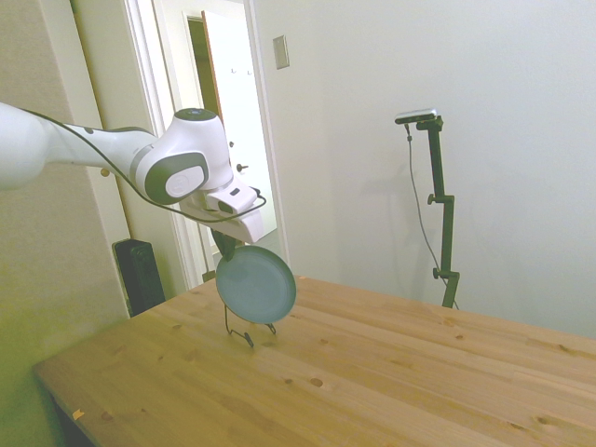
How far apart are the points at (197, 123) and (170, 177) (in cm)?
9.9
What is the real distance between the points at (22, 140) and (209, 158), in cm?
26.7
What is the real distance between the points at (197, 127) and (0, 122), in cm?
25.7
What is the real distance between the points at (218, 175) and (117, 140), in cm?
17.4
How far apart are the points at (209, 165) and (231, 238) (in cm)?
20.4
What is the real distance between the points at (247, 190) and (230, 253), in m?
0.184
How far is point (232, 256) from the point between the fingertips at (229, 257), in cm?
1.2
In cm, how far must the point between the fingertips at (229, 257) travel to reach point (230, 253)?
2.7
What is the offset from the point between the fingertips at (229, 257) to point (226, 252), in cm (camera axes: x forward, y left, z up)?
-2.9, 0.1, 1.3
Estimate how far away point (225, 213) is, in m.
0.693
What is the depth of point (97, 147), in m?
0.593
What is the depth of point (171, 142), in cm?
58.2
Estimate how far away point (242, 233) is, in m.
0.720
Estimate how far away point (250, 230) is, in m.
0.698
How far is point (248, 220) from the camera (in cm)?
68.7
